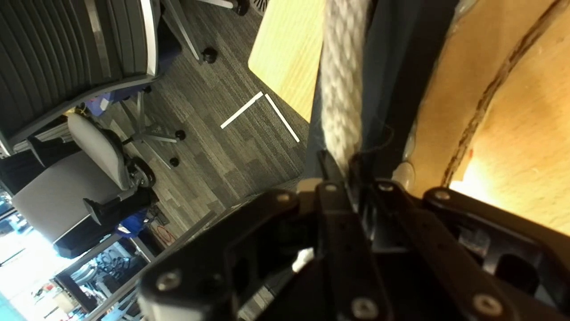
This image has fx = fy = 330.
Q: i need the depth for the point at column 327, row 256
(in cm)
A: 9
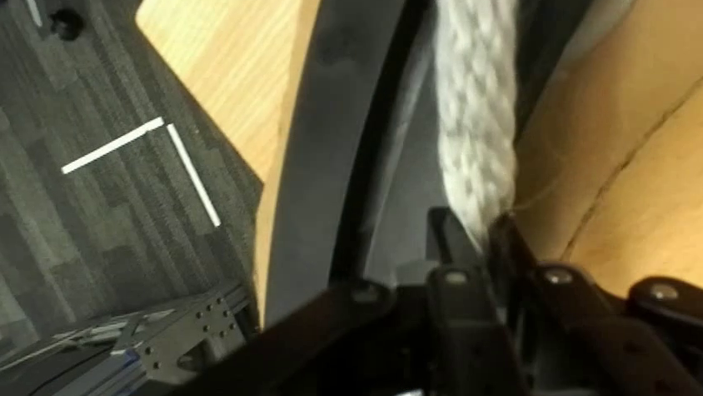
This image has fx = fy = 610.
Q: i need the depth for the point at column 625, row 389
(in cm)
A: 8
